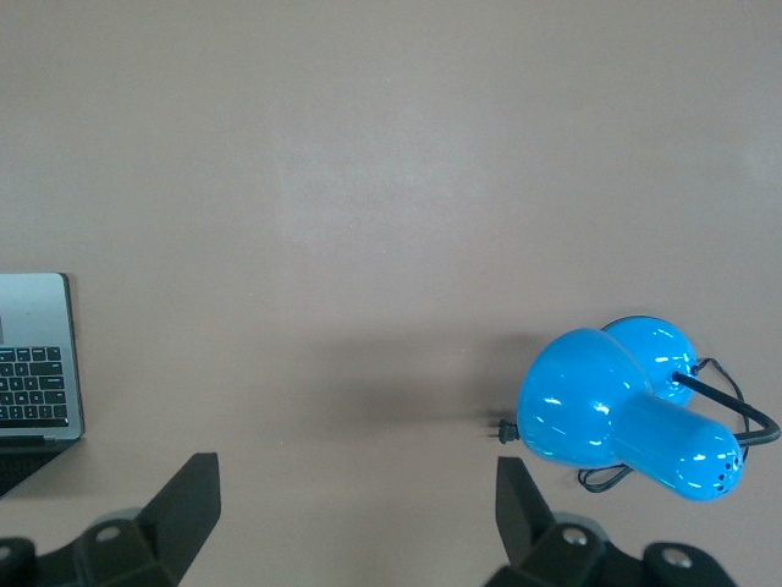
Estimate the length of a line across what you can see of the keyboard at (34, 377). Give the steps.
Physical span ~ 10.2 cm
Edges: (34, 347), (34, 427)
Span in the image = 427 - 347 = 80 px
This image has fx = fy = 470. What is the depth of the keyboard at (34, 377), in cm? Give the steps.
Depth = focal length * physical span / span in the image = 470 * 10.2 / 80 = 59.9 cm
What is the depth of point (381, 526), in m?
0.605
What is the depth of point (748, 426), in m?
0.576
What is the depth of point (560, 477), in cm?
59.1
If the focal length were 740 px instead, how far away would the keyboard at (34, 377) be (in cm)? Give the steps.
Depth = focal length * physical span / span in the image = 740 * 10.2 / 80 = 94.3 cm
